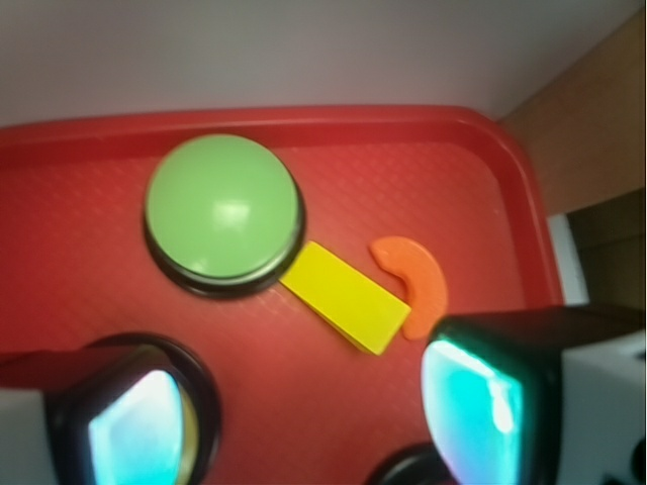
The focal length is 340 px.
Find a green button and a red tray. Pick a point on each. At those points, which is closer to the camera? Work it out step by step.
Green button: pixel (223, 197), depth ≈ 15.2 cm
Red tray: pixel (317, 408), depth ≈ 17.4 cm
Comparison: 15.2 < 17.4
Answer: green button
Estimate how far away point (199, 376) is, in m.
0.160
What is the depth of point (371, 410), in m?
0.178
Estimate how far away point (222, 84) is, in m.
0.161
